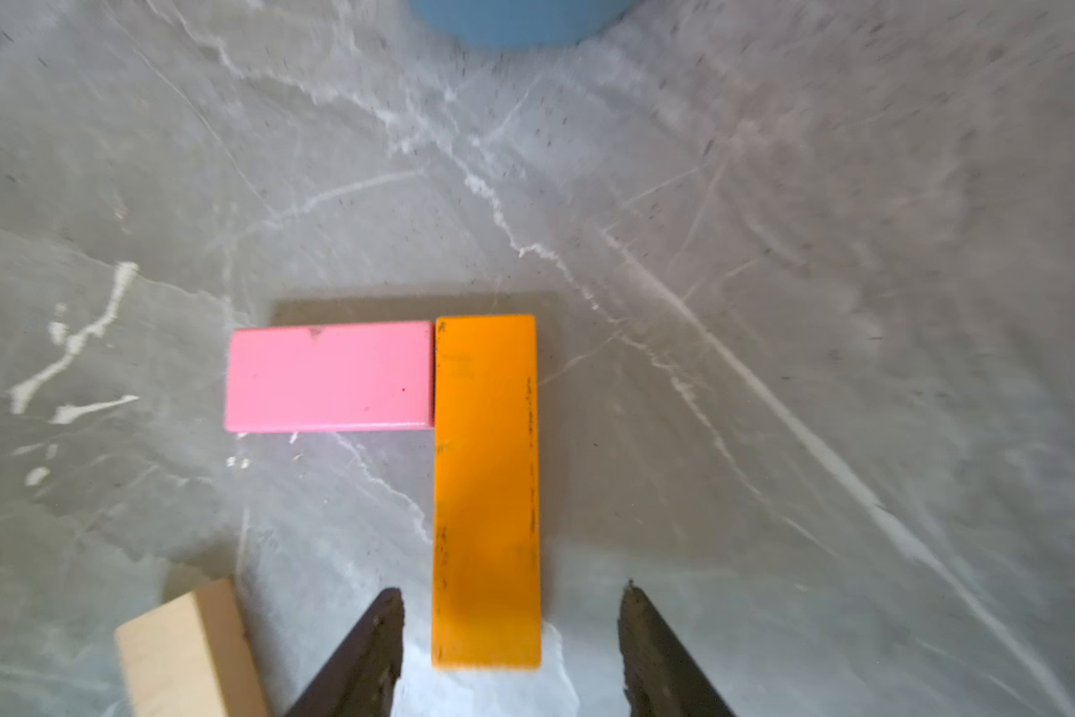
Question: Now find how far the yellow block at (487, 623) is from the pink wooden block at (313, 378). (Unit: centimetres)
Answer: 7.7 centimetres

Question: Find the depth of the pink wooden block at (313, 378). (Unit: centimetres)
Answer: 11.9 centimetres

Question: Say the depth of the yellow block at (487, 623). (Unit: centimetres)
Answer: 10.2 centimetres

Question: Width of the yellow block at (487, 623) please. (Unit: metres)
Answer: 0.027 metres

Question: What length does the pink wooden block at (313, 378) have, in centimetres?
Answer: 6.0 centimetres

